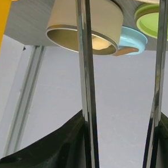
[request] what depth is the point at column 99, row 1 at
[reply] Its depth is about 35.2 centimeters.
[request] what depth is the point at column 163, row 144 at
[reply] Its depth is about 8.1 centimeters.
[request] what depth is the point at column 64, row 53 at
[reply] Its depth is about 79.1 centimeters.
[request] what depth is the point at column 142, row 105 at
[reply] Its depth is about 61.5 centimeters.
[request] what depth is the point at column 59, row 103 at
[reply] Its depth is about 75.3 centimeters.
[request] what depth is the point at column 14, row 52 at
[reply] Its depth is about 77.0 centimeters.
